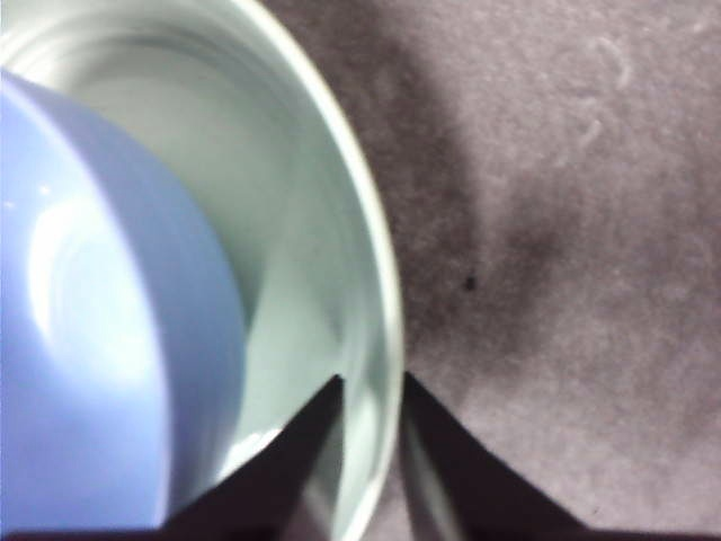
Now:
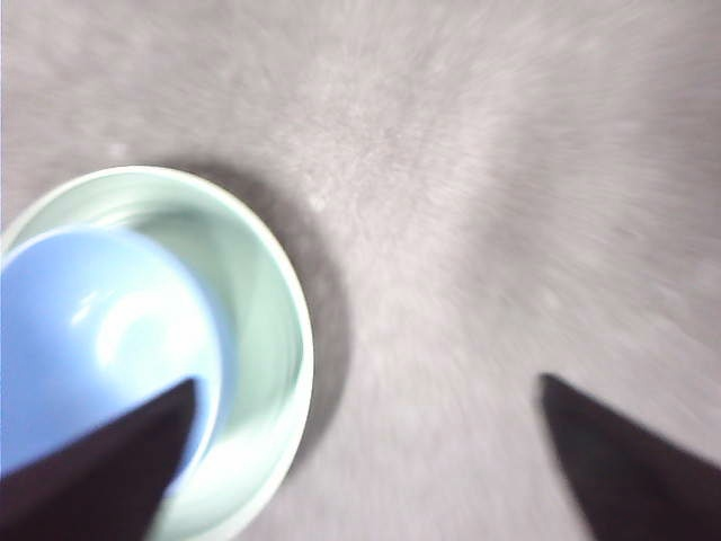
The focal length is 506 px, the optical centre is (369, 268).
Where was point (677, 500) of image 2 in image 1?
on the gripper
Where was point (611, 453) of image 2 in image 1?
on the gripper
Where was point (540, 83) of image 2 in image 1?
out of view
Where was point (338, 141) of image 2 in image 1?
out of view
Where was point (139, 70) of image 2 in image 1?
out of view
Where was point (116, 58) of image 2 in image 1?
out of view
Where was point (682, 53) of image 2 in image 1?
out of view
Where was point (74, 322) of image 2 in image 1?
out of view
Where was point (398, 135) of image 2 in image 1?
out of view
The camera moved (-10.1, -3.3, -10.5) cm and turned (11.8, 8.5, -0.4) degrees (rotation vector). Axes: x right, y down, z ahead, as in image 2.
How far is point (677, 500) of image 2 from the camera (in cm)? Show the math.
Match in image 1: it moves with the camera, so can't triangulate
Estimated depth ≈ 7.3 cm
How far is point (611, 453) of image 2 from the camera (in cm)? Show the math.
Match in image 1: it moves with the camera, so can't triangulate
Estimated depth ≈ 8.9 cm
